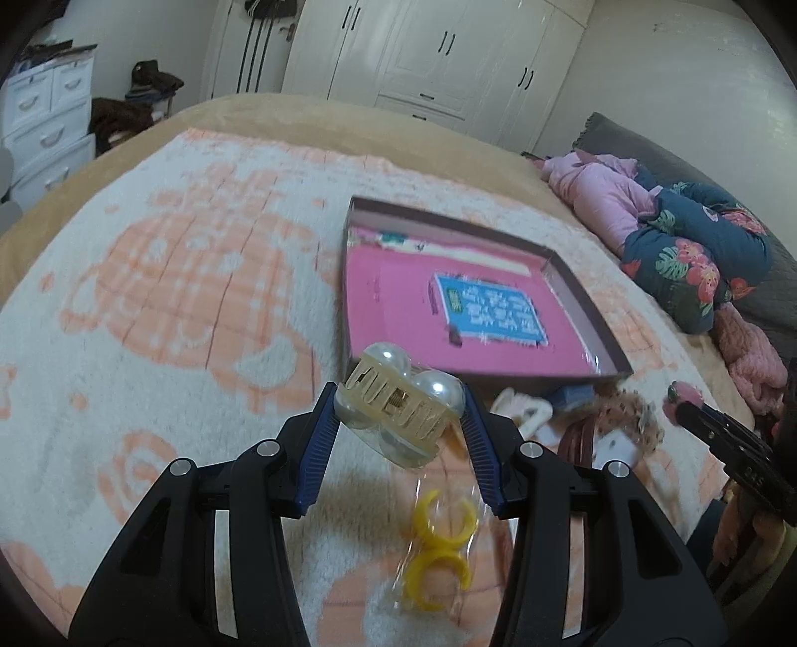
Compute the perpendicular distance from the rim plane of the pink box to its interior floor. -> 0.030 meters
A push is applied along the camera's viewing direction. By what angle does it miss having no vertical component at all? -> 43°
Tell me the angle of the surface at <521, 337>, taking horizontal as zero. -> 5°
